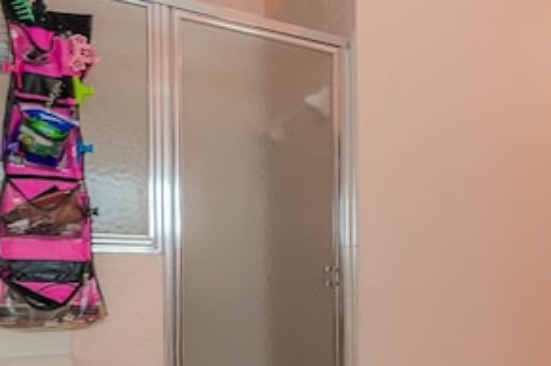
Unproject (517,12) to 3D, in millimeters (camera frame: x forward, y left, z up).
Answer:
(2454, -1136, 783)

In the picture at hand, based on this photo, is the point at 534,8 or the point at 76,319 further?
the point at 534,8

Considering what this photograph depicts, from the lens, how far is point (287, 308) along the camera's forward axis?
206 cm

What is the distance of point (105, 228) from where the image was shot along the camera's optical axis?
1.85 metres

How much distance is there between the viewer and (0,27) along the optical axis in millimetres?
1858

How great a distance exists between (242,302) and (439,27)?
142cm

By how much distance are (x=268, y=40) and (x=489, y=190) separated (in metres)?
1.13

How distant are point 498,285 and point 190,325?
135 cm

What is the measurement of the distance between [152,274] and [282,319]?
529 mm

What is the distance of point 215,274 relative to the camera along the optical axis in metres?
1.98

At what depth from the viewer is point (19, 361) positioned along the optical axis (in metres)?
1.57

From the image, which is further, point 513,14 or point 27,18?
point 513,14

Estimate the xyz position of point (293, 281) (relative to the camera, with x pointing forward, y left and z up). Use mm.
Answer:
(2083, -80, -400)

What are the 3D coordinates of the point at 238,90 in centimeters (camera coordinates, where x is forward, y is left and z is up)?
(213, 12, 34)

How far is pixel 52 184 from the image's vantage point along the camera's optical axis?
1.71 metres

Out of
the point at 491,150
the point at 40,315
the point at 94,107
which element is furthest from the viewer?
the point at 491,150

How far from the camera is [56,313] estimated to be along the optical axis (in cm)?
163

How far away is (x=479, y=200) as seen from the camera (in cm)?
227

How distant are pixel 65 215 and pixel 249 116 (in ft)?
2.50

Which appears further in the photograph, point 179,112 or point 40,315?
point 179,112

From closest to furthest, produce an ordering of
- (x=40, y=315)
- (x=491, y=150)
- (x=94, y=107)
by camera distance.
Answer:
1. (x=40, y=315)
2. (x=94, y=107)
3. (x=491, y=150)

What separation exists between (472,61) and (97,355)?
1.90 m

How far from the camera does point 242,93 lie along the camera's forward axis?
83.9 inches
